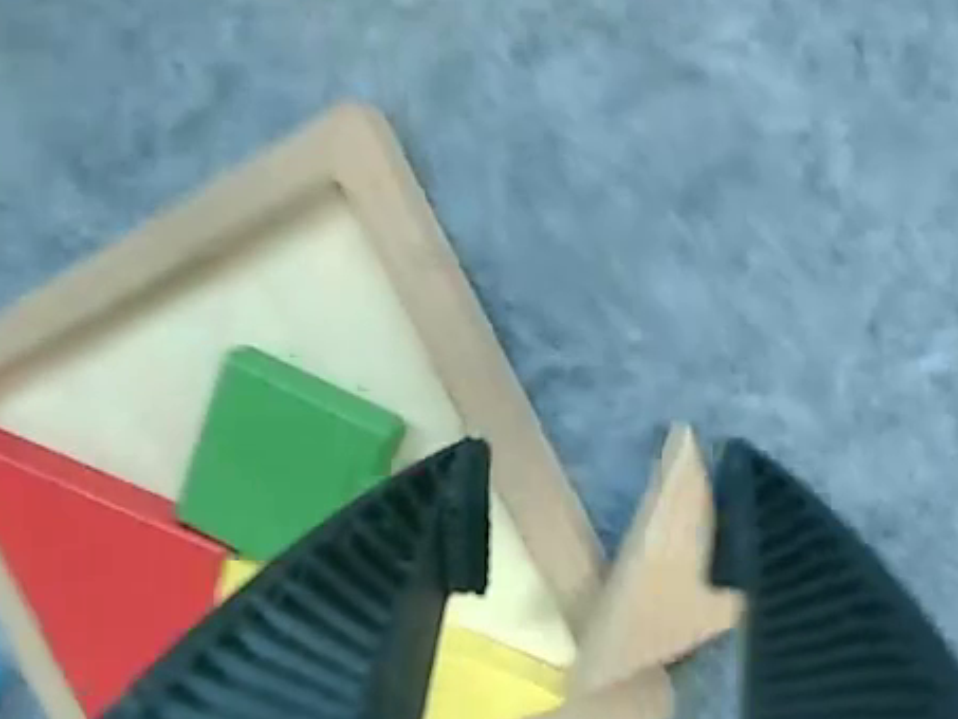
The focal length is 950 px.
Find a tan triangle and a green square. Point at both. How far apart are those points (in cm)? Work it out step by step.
Tan triangle: at (660, 607), depth ≈ 15.8 cm
Green square: at (295, 447), depth ≈ 17.0 cm
Difference in the image plane ≈ 6.8 cm
Depth difference = 17.0 - 15.8 = 1.2 cm
Distance = √(difference in the image plane² + depth difference²) = √(6.8² + 1.2²) = 6.9 cm
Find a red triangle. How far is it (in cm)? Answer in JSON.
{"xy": [115, 580], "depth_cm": 18.3}
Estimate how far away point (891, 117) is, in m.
0.148
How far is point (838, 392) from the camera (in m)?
0.156
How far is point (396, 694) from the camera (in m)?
0.091
